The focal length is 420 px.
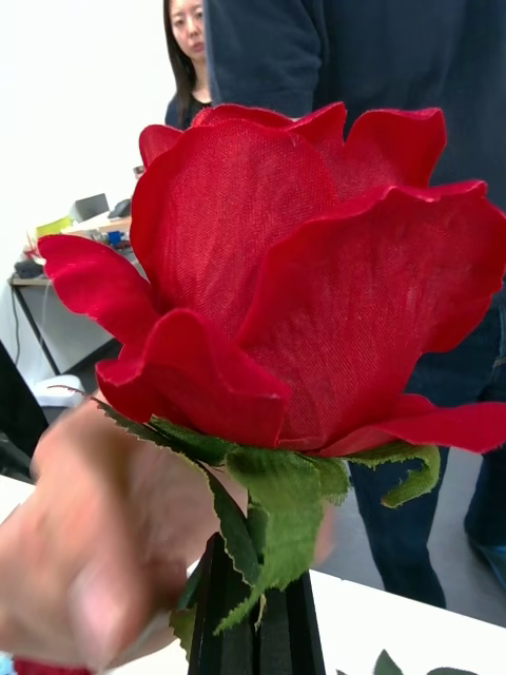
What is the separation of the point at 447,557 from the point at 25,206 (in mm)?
2513

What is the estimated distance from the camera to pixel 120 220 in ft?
3.431

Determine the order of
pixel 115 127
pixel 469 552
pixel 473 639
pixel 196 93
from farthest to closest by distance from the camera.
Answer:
pixel 115 127 → pixel 196 93 → pixel 469 552 → pixel 473 639

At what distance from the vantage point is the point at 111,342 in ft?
9.513

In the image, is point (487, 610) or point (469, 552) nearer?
point (487, 610)

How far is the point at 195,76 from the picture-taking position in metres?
1.375

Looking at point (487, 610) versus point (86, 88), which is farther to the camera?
point (86, 88)

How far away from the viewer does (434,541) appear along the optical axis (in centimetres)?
121.2

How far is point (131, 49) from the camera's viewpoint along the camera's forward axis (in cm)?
262.2

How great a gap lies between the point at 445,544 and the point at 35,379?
2.261m

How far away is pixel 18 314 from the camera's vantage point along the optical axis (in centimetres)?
230.0

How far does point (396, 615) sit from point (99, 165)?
9.343 ft

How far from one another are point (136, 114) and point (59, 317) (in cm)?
145.3

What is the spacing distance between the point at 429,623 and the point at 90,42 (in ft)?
10.103

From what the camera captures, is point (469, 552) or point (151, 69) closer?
point (469, 552)

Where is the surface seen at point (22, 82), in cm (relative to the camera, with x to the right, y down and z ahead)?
(-120.2, -136.9, 218.8)

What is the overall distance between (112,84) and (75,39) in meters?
0.293

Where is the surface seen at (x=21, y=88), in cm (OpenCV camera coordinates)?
(-121.0, -134.4, 219.2)

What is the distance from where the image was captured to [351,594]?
468mm

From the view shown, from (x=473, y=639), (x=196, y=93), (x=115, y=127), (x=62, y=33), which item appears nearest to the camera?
(x=473, y=639)

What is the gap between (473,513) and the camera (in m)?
1.121

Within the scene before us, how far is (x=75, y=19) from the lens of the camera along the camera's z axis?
2.339 metres

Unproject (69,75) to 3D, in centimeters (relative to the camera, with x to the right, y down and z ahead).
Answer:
(-104.0, -153.5, 238.5)
